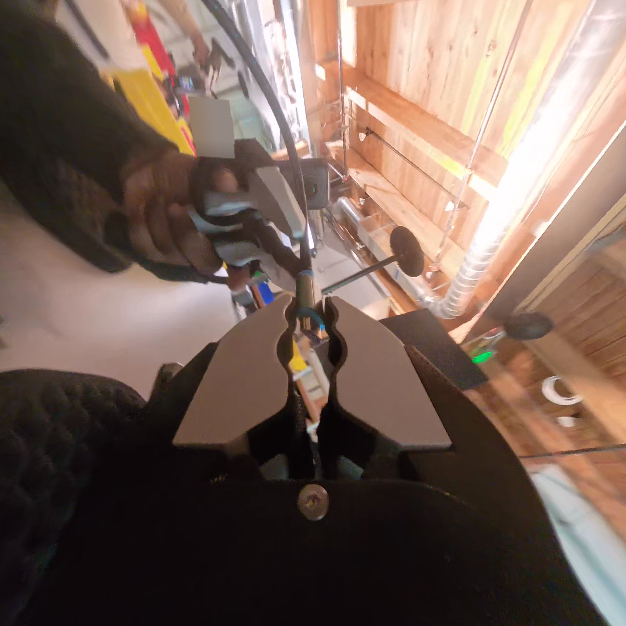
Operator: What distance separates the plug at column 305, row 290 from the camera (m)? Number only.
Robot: 0.136
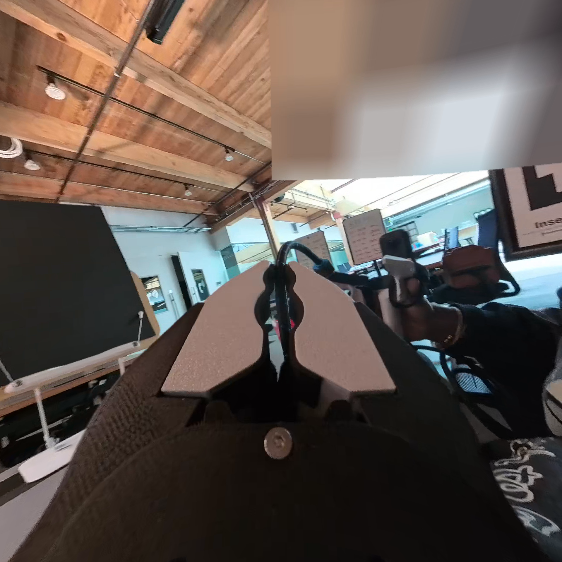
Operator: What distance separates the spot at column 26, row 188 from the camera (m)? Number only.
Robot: 3.238
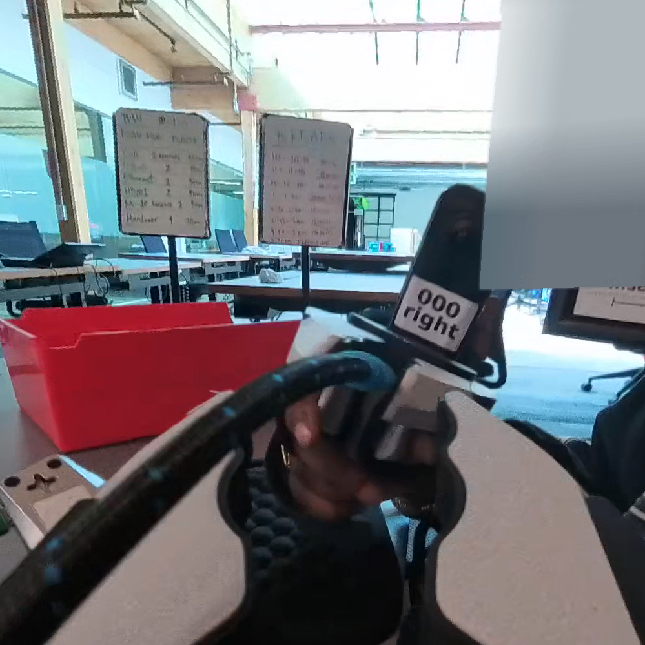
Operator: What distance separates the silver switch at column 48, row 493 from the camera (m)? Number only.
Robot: 0.269
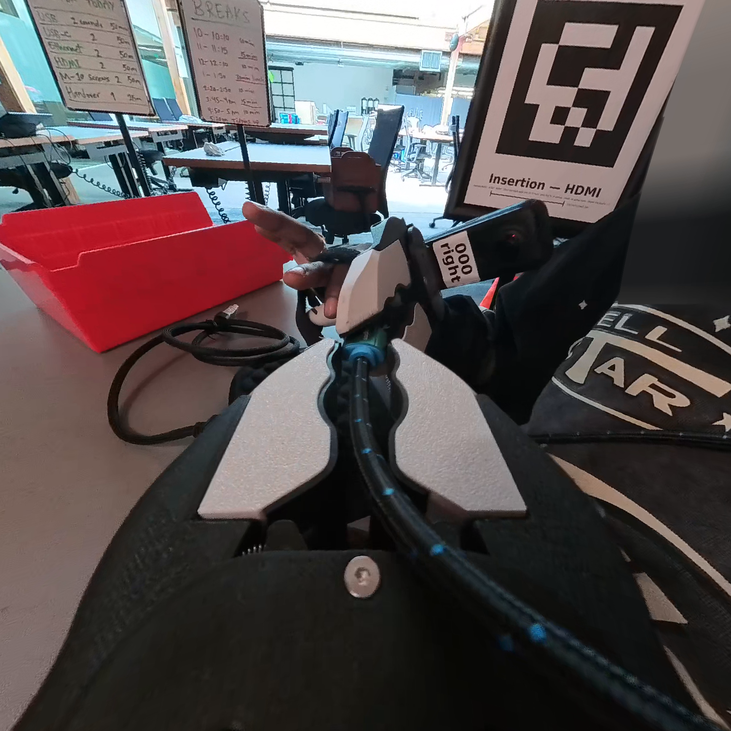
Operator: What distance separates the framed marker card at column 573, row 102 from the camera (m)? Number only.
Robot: 0.383
